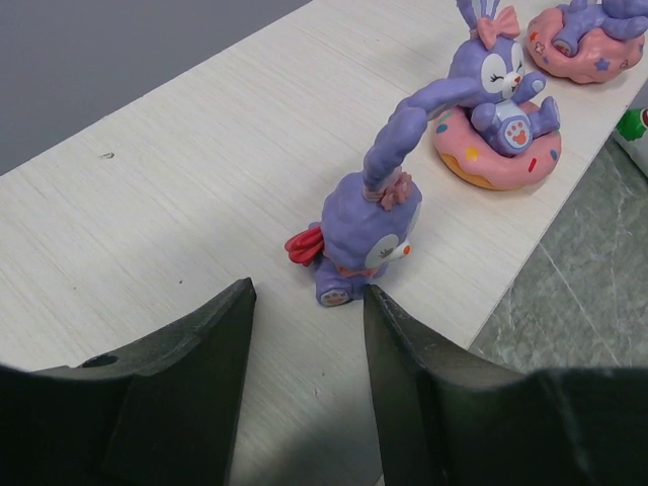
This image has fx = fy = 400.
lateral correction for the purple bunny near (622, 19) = Right
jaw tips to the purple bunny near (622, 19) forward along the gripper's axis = 15.1 centimetres
